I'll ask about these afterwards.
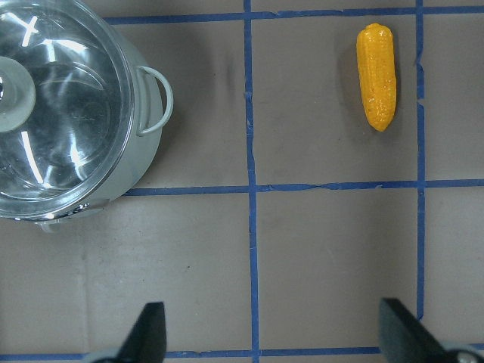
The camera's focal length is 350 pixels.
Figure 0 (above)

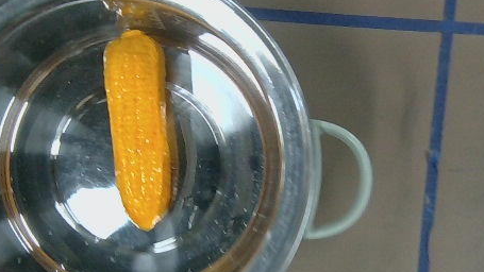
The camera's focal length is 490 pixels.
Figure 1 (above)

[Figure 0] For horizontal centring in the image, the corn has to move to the left.
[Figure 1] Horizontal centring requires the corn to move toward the right.
